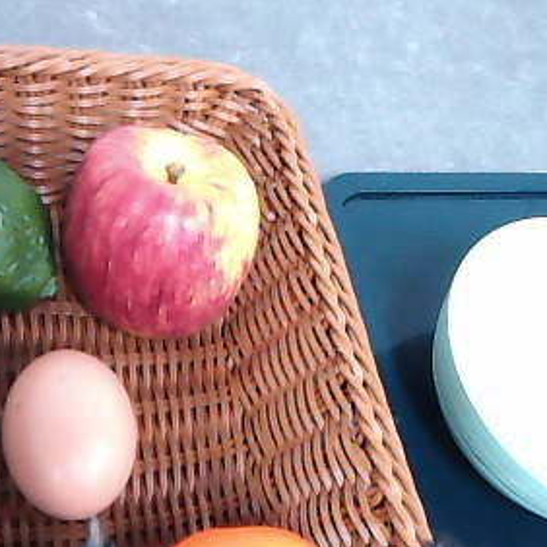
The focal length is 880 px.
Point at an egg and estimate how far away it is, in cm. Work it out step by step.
Position in the image: (68, 418)
Endpoints: (69, 350), (69, 518)
Size in pixels = 518 - 350 = 168 px
Physical size ≈ 5.7 cm
Distance from the camera = focal length · physical size / size in pixels = 880 · 5.7 / 168 = 29.9 cm
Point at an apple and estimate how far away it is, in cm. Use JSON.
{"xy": [163, 208], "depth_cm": 29.6}
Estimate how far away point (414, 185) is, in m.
0.448
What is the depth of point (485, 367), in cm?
40.4
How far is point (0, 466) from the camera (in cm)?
31.1
